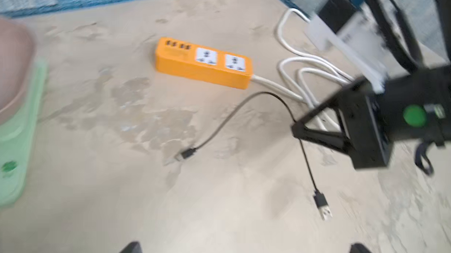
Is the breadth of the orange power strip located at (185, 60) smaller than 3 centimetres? No.
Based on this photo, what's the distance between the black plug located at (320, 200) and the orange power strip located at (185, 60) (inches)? 11.0
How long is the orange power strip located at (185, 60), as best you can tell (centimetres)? 15.3
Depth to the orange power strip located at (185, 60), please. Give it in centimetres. 38.5
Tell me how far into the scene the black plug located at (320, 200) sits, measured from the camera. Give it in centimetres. 34.4
